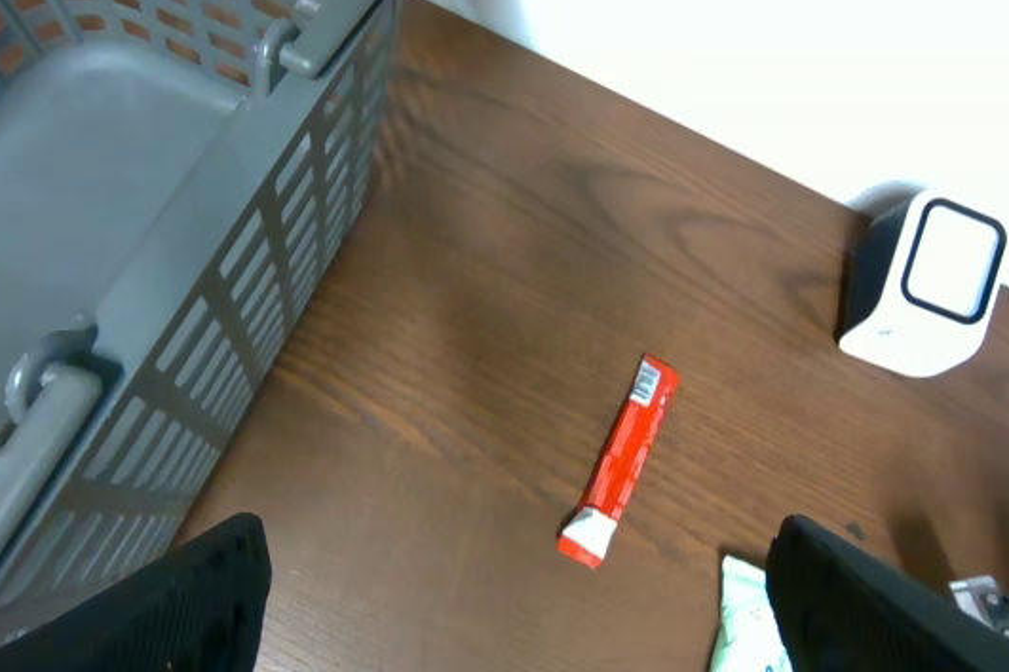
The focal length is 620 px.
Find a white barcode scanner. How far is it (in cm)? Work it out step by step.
Pixel: (930, 253)
Opposite edges: (897, 371), (947, 197)
Apparent size = √((947 - 897)² + (371 - 197)²) = 181 px
True size ≈ 13.8 cm
Distance = focal length × true size / apparent size = 620 × 13.8 / 181 = 47.3 cm
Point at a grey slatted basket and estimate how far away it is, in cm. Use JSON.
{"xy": [139, 122], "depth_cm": 42.2}
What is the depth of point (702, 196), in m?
0.526
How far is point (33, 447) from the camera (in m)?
0.119
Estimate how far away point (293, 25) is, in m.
0.169
